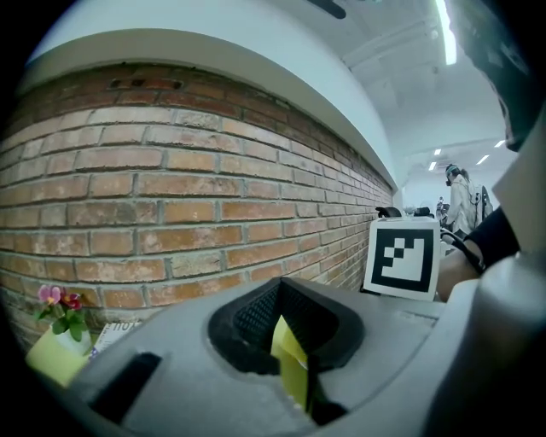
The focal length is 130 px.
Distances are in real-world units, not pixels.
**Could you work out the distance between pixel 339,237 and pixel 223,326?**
A string stretched from pixel 339,237 to pixel 223,326 would measure 63.3 centimeters.

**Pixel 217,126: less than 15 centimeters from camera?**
no

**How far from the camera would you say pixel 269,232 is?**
The range from the camera to pixel 269,232 is 36.0 centimeters.

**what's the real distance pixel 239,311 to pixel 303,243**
The real-world distance between pixel 239,311 and pixel 303,243 is approximately 39.6 centimeters.

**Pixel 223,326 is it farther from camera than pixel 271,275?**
no

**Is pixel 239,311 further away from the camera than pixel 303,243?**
no

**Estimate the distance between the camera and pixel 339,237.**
Pixel 339,237 has a depth from the camera of 58.5 centimeters.

